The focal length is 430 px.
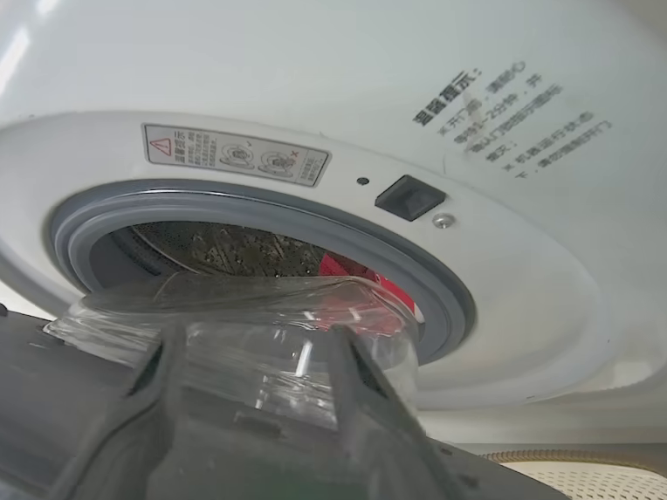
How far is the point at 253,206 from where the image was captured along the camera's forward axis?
21.8 centimetres

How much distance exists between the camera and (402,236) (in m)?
0.23

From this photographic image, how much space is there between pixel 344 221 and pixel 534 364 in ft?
0.65

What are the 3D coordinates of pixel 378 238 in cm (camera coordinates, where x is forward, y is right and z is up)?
(23.2, 2.3, 0.5)

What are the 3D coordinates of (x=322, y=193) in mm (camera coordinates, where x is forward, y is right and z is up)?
(208, -5, 27)

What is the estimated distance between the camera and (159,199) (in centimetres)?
22.0

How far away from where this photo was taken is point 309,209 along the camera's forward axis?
0.721 feet

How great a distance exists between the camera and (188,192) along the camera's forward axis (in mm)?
219

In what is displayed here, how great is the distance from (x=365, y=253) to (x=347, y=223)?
0.77 inches

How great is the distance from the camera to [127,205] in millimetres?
227

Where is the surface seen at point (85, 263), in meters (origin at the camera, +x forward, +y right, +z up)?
(0.289, -0.183, -0.009)

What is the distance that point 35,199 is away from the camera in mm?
233

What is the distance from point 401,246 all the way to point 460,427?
349mm

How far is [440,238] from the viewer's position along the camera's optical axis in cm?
22.4

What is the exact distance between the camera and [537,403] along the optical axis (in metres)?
0.39
